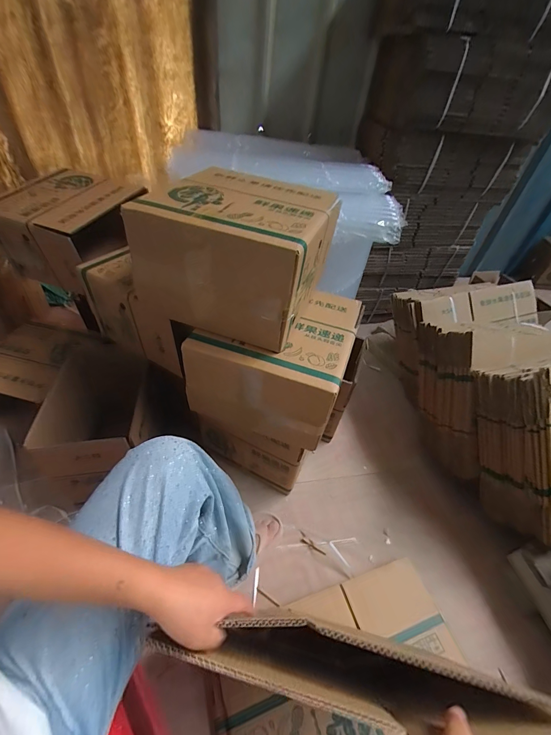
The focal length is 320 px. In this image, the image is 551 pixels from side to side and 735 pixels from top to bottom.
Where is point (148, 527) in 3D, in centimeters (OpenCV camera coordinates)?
(-17.2, 21.7, 43.2)

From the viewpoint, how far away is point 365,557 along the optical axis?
80.7cm

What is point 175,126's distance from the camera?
1.127 meters

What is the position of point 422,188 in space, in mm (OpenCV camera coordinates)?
(512, -622, 1114)

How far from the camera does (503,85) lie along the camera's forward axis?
3.078 ft

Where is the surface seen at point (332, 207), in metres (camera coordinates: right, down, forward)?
(0.108, -0.303, 0.608)

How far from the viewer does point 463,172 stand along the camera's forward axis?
1.098 meters

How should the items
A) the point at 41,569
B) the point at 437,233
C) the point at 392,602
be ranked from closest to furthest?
the point at 41,569 < the point at 392,602 < the point at 437,233

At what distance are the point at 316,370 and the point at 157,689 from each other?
69.8 centimetres

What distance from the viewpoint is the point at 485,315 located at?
1.066m

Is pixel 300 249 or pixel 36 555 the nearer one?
pixel 36 555

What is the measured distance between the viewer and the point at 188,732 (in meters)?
0.593

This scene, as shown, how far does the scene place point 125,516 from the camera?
0.424m

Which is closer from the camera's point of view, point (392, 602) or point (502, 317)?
point (392, 602)

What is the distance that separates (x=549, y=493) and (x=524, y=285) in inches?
30.14

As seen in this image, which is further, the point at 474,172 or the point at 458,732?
the point at 474,172

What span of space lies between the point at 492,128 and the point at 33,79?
4.601 ft

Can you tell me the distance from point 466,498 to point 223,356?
822 mm

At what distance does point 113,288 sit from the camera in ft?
2.363

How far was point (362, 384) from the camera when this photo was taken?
3.951 feet

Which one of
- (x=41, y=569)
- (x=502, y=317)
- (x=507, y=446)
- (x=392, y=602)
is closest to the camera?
(x=41, y=569)

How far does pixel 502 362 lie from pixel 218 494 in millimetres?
796

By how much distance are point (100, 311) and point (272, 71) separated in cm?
113.9
